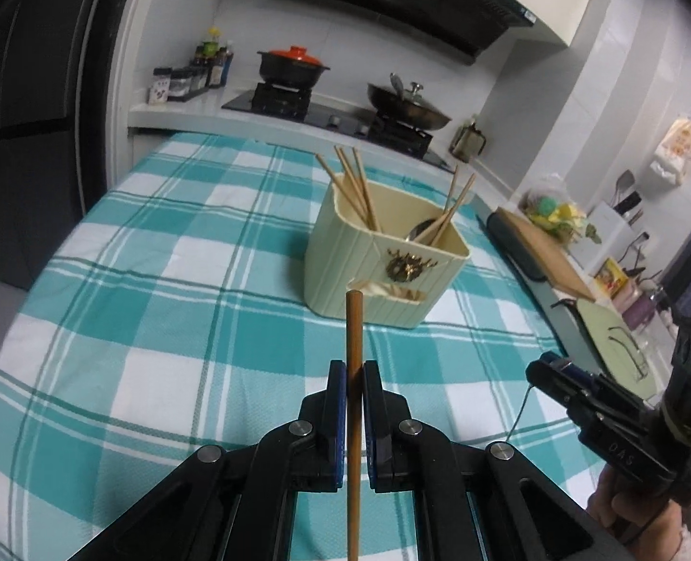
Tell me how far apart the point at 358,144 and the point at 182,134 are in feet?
1.512

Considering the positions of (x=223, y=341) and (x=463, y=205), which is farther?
(x=463, y=205)

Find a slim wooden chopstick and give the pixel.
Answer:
[354, 409]

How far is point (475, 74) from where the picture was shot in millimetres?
1016

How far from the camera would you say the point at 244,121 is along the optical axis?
620 millimetres

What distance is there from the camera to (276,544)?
0.035m

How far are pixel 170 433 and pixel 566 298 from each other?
67.6 centimetres

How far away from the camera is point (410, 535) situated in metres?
0.178

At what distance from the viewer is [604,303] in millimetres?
665

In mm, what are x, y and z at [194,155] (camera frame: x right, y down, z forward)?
(-320, -267, 529)

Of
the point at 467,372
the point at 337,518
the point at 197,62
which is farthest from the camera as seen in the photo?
the point at 197,62

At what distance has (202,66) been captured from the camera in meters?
0.763

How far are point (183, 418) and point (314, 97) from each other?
4.035 feet

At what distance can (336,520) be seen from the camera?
0.178m

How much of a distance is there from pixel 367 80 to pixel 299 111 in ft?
1.516

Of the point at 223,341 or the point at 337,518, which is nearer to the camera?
the point at 337,518

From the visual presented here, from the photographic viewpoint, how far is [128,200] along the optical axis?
364mm

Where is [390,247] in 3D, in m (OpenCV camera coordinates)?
(0.043, -0.031, 0.276)
